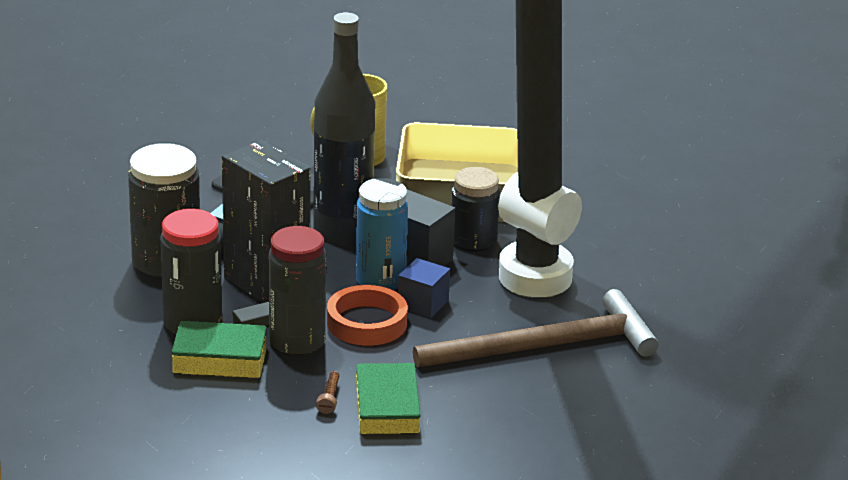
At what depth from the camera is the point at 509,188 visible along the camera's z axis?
8.949 feet

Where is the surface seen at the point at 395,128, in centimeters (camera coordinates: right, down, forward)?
(-4.0, -15.5, 312.3)

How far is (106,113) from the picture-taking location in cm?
313.5

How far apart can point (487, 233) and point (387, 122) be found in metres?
0.37

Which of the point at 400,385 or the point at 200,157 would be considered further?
the point at 200,157

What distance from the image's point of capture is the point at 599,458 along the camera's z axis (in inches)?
97.57

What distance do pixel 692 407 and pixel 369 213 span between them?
0.45 metres

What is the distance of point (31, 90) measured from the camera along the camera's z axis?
318.8 centimetres

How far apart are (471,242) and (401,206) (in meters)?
0.16

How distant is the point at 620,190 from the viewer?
299.3 centimetres

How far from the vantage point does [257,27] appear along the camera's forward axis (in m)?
3.39

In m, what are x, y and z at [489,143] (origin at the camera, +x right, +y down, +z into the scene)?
(0.088, -0.130, 3.025)

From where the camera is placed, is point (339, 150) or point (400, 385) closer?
point (400, 385)

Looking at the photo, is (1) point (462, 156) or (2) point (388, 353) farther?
(1) point (462, 156)

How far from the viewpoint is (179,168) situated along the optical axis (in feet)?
8.88

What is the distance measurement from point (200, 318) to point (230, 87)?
65.3cm

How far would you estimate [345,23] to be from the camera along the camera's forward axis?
271.4 cm

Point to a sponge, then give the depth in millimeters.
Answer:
(219,349), 2583 millimeters
